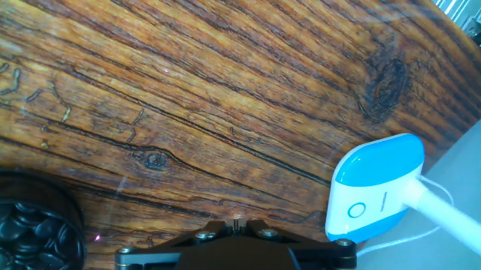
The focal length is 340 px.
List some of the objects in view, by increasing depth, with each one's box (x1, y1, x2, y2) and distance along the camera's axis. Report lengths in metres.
1. black round container: [0, 171, 86, 270]; 0.268 m
2. blue and white lamp: [325, 134, 481, 254]; 0.458 m

